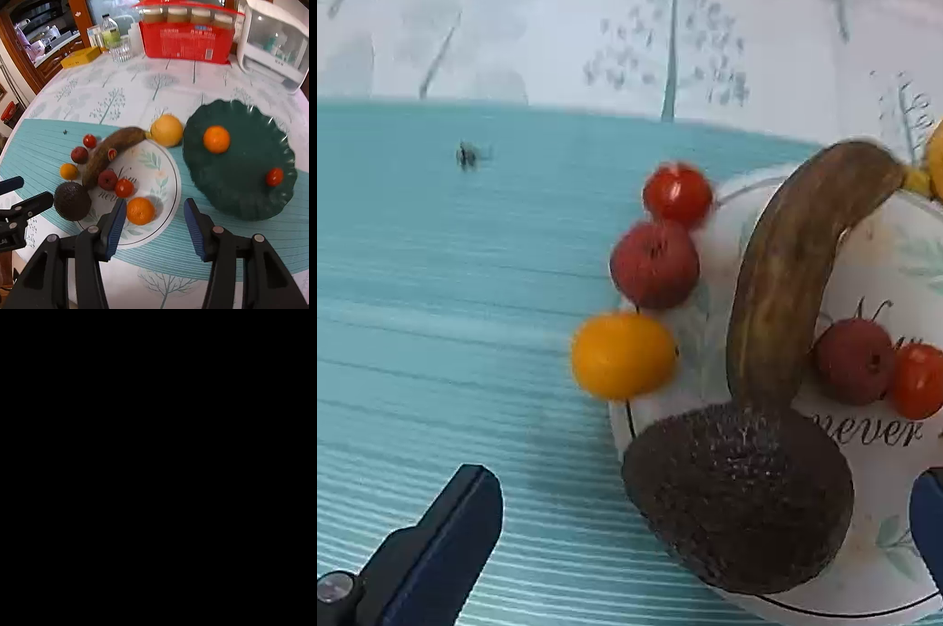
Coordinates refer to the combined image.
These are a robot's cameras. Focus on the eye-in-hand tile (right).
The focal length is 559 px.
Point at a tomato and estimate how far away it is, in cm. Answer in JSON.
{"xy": [678, 195], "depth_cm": 21.5}
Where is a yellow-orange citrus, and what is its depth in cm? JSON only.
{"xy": [623, 353], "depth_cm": 18.4}
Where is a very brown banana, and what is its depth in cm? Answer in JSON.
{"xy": [789, 274], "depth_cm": 19.9}
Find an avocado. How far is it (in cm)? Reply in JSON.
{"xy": [738, 497], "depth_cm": 14.5}
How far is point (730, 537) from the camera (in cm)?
14.3
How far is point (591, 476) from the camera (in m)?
0.195
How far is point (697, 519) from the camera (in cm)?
14.7
